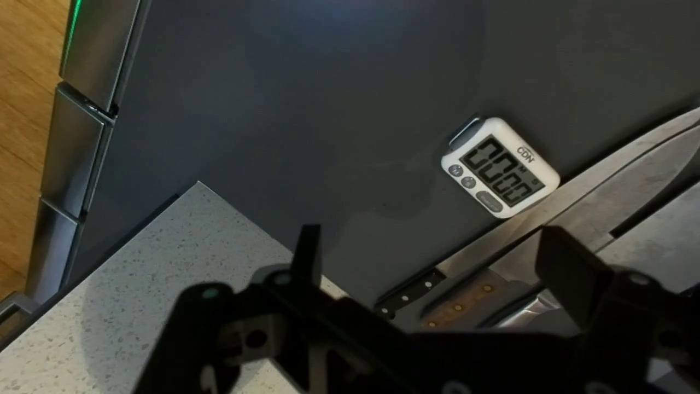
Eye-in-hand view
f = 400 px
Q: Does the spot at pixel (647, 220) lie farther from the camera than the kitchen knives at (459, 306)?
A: no
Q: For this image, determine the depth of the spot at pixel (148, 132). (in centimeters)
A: 45
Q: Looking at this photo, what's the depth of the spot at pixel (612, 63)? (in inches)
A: 11
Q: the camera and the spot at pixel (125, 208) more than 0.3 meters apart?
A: yes
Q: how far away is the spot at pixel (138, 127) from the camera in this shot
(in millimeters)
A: 451
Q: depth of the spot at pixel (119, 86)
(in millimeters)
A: 439
